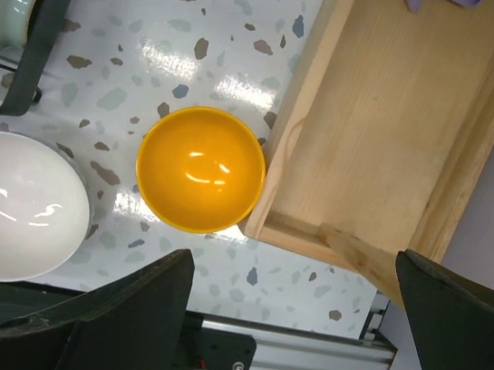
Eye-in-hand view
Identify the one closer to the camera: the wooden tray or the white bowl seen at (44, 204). The white bowl.
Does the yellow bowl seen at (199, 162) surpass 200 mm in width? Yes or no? No.
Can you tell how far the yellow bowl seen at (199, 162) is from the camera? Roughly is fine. 343 mm.
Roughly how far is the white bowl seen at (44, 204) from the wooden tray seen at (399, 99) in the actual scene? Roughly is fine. 386 mm.
